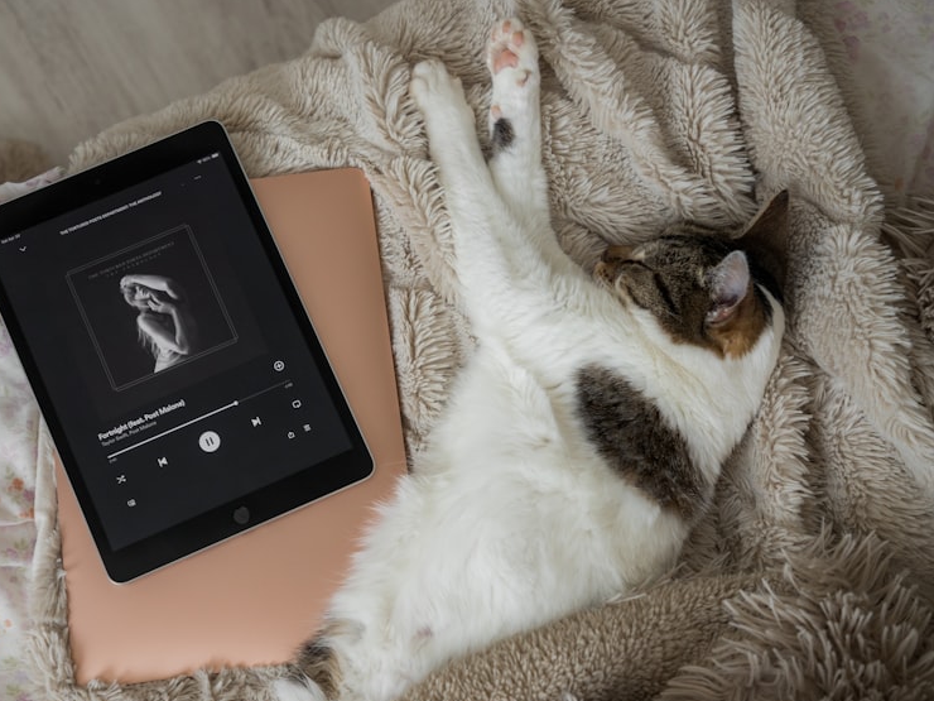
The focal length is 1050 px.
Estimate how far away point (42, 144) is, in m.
0.870
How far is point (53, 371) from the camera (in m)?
0.690
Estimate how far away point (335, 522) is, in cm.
69.5
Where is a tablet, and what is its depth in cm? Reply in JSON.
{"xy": [167, 353], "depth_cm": 68.9}
